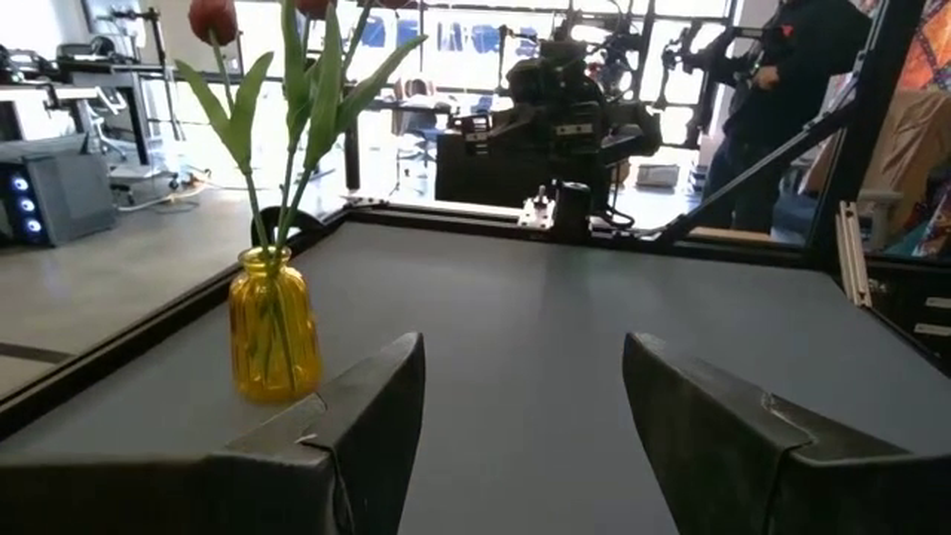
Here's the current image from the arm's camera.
(1) Quick one: in the hand's frame, is the red tulip located at (219, 21) up or down from the tool line, and how far?
Solution: 4.4 inches up
(2) how should u move the fingers to reach the long leaf located at (248, 91) (side, height, depth)
Solution: 7.4 inches to the left, then 2.4 inches up, then 11.6 inches forward
(3) Should the jaws be shifted right to match up with the red tulip located at (219, 21)?
Solution: no
